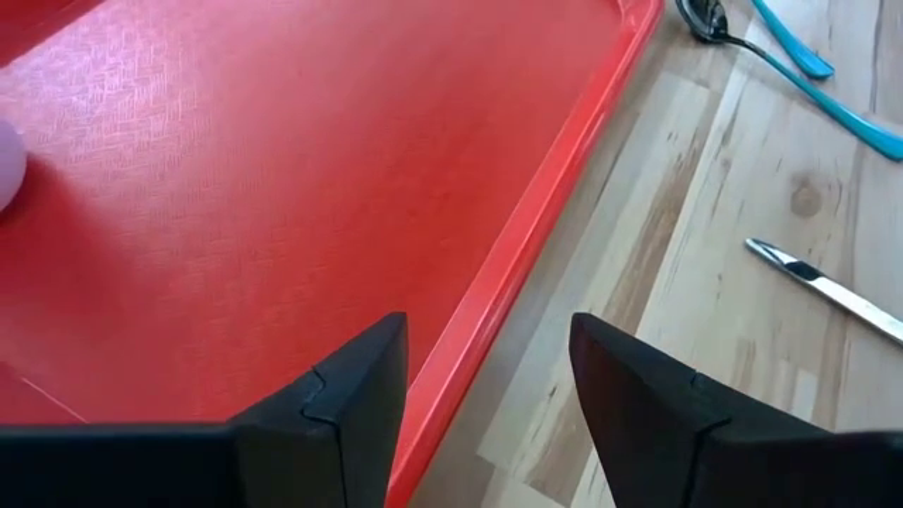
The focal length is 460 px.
Input: How much more must the gripper move forward for its fingers to be level with the tray at pixel 305,160?
a: 9.3 centimetres
b: 15.9 centimetres
Output: b
Input: Need the vertical delta between the gripper's pointing axis and the tray at pixel 305,160 in end-effector coordinates.
a: down 2.1 centimetres
b: up 2.1 centimetres
Output: b
Input: how far left or right do the fingers have to go to be in line with the tray at pixel 305,160
a: right 9.3 centimetres
b: left 9.3 centimetres
Output: b
